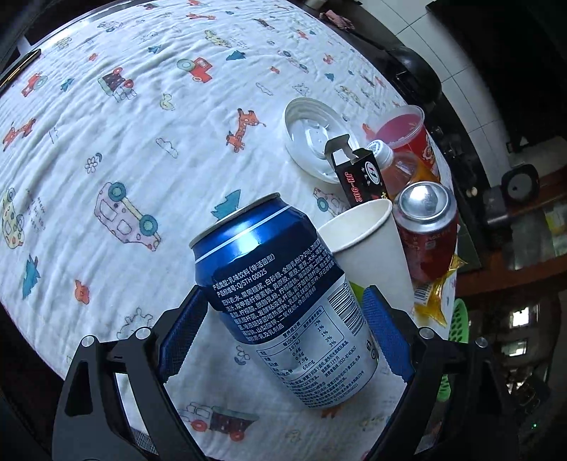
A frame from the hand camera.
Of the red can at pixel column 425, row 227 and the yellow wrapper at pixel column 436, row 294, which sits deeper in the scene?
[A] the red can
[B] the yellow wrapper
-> [B] the yellow wrapper
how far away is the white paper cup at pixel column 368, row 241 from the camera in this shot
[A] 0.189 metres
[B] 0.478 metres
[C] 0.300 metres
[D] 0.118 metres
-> [D] 0.118 metres
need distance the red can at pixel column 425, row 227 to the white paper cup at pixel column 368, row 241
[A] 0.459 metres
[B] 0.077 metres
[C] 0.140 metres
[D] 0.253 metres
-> [B] 0.077 metres
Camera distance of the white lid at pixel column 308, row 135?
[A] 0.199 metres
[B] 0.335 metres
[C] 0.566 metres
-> [A] 0.199 metres
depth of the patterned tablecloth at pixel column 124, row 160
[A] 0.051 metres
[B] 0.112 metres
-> [B] 0.112 metres
